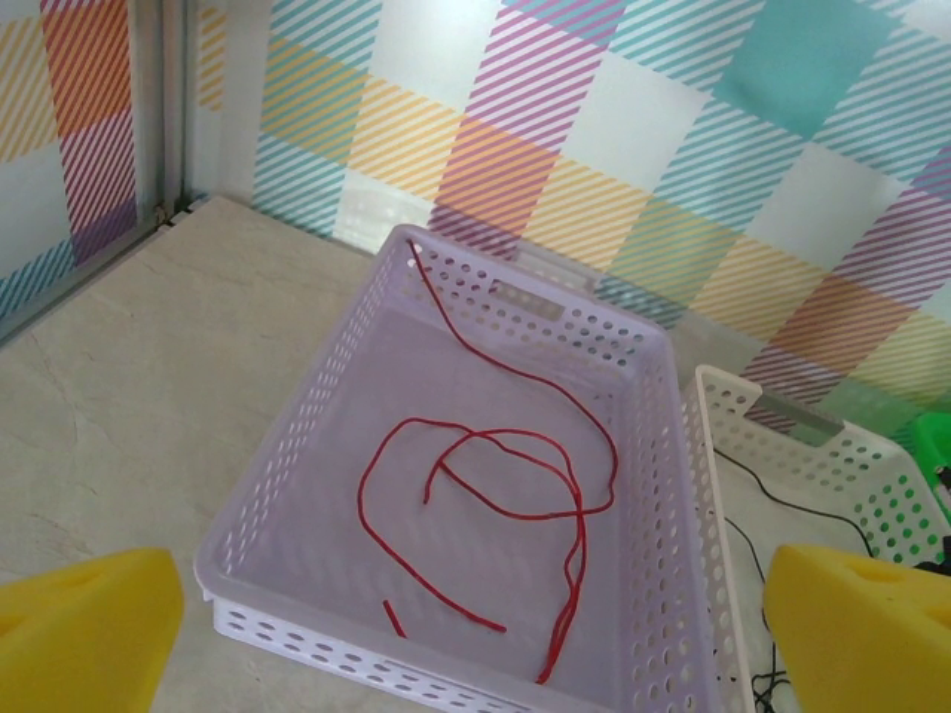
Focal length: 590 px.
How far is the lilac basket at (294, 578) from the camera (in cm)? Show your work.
Actual size ≈ 25.2 cm
Edges: (280, 416), (700, 566)
Size in the image = √((700 - 280)² + (566 - 416)²) = 446 px
Distance = focal length · actual size / size in the image = 590 · 25.2 / 446 = 33.3 cm
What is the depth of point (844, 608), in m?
0.07
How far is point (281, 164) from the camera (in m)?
0.55
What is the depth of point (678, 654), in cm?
31.1
